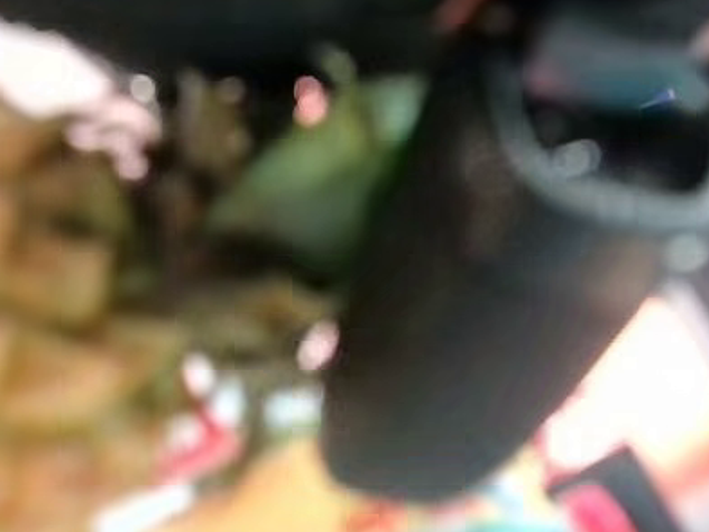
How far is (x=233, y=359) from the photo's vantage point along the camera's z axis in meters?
0.086

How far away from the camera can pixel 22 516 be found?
74 millimetres

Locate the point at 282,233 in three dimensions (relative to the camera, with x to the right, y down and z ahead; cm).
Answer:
(-1.0, -0.5, 7.7)

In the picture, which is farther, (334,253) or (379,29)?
(334,253)

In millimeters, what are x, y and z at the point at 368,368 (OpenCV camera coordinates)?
(2, 14, 75)

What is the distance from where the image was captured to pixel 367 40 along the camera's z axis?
58 mm

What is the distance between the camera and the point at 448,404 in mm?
72

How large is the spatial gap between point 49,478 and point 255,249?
1.64 inches

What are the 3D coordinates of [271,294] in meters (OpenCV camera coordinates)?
(-0.012, 0.004, 0.080)

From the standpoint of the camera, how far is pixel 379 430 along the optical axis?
8.0cm

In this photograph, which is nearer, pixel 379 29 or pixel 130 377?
pixel 379 29

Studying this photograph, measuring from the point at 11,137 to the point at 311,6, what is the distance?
0.047 metres

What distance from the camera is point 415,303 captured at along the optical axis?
0.063 m

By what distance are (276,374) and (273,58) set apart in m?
0.052

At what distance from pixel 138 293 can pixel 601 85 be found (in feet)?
0.206

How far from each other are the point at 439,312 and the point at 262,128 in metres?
0.033

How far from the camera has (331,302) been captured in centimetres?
8.1

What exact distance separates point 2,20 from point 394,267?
49mm

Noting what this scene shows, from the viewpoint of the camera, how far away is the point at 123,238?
3.00 inches

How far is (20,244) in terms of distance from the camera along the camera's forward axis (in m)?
0.067
